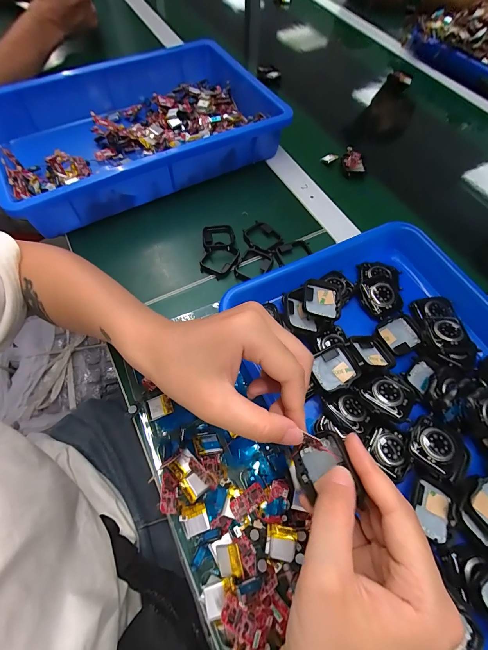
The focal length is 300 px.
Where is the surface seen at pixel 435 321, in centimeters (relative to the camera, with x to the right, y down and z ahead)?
(18.2, -0.3, 28.6)

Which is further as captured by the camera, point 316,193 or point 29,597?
point 316,193

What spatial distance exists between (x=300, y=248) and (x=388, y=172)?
29.25 inches

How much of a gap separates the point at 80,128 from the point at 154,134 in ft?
0.499

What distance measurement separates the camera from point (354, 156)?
0.442m

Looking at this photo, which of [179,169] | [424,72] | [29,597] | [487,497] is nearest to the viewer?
[29,597]

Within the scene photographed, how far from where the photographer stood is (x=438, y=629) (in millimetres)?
126

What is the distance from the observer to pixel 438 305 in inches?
12.09

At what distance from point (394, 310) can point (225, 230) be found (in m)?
0.218

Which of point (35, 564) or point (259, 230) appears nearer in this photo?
point (35, 564)

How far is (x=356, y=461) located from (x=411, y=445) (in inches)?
3.88

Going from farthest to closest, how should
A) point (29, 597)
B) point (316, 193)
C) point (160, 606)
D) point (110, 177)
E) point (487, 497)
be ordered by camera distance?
point (316, 193) → point (110, 177) → point (160, 606) → point (487, 497) → point (29, 597)

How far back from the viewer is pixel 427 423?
245mm

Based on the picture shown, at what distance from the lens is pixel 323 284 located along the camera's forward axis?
0.962 feet

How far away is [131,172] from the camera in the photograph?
1.135ft

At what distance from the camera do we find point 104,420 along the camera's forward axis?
0.465 m

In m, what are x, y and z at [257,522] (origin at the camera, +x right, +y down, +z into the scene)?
(0.010, 0.151, 0.229)

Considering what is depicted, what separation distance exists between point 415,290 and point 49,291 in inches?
14.29

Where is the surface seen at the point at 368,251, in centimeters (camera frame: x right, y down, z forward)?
(13.8, -8.2, 33.4)

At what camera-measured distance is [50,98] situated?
0.481m

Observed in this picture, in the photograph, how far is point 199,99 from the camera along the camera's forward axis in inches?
19.20

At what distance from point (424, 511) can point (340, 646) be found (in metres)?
0.139

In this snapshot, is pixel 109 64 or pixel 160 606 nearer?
pixel 160 606
